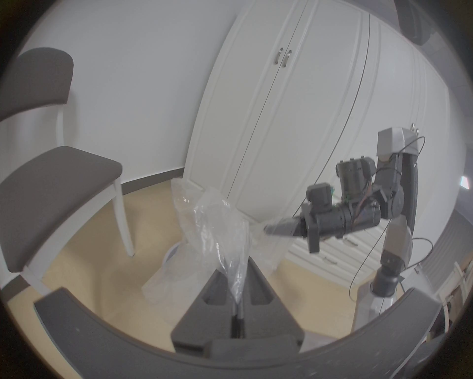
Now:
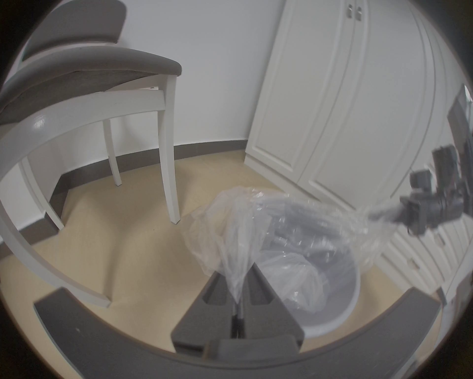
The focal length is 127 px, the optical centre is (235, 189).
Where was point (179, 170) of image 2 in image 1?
[127, 207]
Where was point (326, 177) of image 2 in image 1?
[243, 205]
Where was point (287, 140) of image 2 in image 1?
[213, 177]
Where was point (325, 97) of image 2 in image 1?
[240, 145]
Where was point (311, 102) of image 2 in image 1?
[230, 147]
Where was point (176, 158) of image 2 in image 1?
[123, 194]
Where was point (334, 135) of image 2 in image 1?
[246, 175]
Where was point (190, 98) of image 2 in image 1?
[131, 142]
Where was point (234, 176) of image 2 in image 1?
[173, 207]
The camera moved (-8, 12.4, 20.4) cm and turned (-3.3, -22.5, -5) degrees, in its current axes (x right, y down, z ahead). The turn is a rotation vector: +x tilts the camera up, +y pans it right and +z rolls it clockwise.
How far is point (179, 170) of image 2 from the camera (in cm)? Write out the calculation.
In image 1: (127, 207)
Lens distortion: too large to triangulate
Depth by eye ≈ 66.6 cm
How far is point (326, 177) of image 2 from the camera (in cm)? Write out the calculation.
In image 1: (243, 205)
Lens distortion: too large to triangulate
Depth by eye ≈ 50.9 cm
